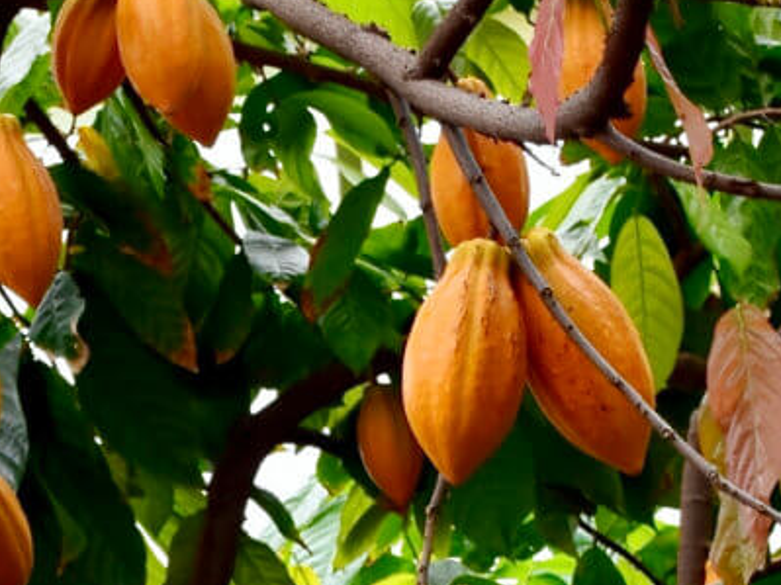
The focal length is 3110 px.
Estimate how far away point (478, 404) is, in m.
2.11
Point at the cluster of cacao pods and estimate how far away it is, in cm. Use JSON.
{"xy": [521, 353], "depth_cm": 212.4}
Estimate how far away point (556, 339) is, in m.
2.15
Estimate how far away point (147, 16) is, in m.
2.51
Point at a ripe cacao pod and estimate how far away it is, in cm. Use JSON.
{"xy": [466, 360], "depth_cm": 210.2}
